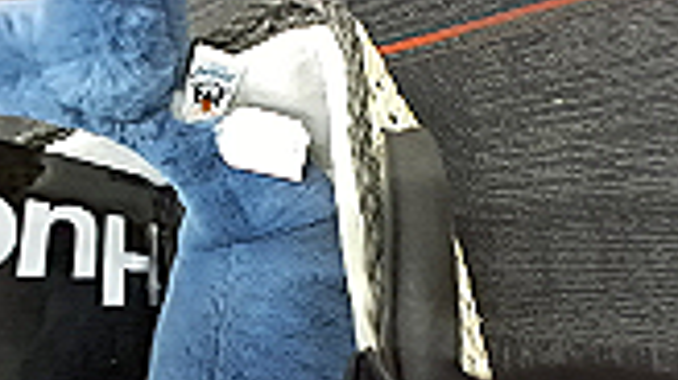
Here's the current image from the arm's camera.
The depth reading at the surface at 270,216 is 22.1 cm.
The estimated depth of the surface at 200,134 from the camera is 19.3 cm.
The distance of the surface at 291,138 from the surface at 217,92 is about 4.5 cm.
